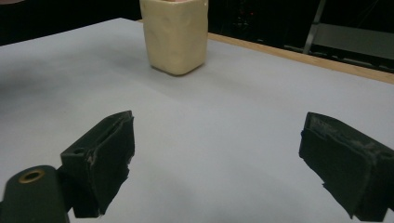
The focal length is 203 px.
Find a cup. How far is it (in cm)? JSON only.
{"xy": [175, 38], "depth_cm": 28.7}
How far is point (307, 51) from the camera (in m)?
1.519
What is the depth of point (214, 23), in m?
1.619
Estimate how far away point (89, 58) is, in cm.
39.3
